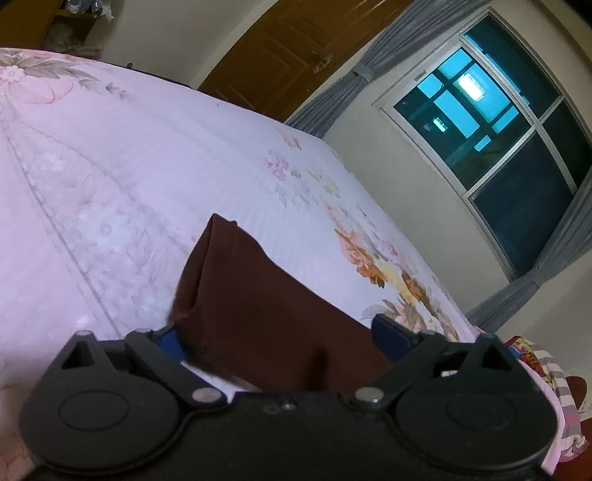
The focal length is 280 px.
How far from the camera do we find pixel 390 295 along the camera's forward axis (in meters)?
0.361

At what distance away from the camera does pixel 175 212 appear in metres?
0.158

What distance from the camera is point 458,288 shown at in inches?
65.57

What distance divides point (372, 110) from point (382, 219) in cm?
114.6

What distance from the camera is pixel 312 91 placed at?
1622 mm

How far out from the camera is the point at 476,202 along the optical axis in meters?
1.545

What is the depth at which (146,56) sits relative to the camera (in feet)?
4.408

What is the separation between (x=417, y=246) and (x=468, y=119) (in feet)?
3.271

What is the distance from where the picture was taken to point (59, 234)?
8.9cm

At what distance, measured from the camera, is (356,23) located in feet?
4.552

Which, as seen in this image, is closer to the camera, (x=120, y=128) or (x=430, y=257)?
(x=120, y=128)

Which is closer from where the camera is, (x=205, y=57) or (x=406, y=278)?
(x=406, y=278)

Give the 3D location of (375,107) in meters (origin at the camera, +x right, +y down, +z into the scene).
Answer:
(0.562, -0.934, 1.569)

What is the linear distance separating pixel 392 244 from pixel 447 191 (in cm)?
124.6

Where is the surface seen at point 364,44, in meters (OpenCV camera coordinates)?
(0.502, -1.394, 1.425)

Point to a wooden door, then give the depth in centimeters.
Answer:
(296, 56), 157.9 centimeters

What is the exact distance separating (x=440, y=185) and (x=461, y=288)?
0.736 m

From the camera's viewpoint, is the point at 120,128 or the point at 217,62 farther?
the point at 217,62
